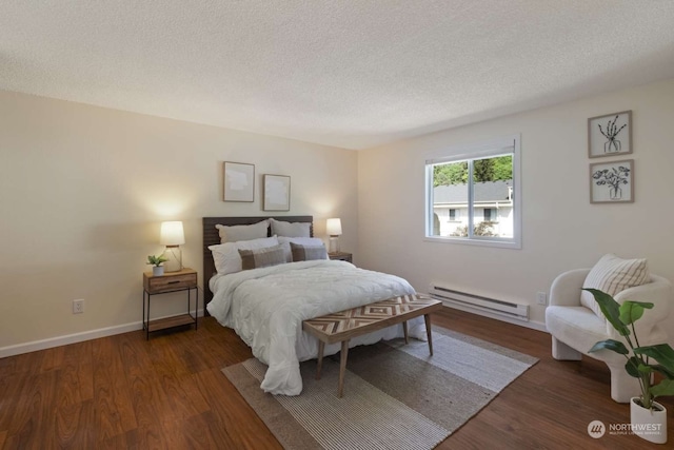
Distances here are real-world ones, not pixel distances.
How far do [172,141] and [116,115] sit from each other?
557 millimetres

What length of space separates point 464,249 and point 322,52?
2.93 m

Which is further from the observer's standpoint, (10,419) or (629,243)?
(629,243)

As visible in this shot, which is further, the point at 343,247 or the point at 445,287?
the point at 343,247

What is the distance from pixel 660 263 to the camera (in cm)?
262

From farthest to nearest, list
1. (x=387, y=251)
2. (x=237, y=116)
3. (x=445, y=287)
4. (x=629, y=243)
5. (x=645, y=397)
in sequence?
(x=387, y=251) → (x=445, y=287) → (x=237, y=116) → (x=629, y=243) → (x=645, y=397)

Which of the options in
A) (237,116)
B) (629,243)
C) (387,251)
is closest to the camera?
(629,243)

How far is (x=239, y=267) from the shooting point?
3.37 metres

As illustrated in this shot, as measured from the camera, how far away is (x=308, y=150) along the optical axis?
4723 mm

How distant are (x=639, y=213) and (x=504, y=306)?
1505mm

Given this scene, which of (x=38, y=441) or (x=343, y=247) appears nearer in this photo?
(x=38, y=441)

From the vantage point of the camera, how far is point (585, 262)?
3.00 metres

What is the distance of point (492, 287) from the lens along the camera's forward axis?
3688mm

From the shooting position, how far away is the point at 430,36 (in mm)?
1946

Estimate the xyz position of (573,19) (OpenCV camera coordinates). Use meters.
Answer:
(1.37, -1.19, 1.79)

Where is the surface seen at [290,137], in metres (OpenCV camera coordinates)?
(-0.68, -1.26, 4.45)

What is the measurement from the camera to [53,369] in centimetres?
252

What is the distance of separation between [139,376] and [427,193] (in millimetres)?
3822

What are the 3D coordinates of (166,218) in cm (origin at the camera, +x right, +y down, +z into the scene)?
(-195, -7, 354)

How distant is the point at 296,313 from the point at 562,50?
262 centimetres

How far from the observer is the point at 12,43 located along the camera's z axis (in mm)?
2010

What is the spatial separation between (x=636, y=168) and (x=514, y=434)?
253 cm

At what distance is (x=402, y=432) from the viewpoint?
1.78 m
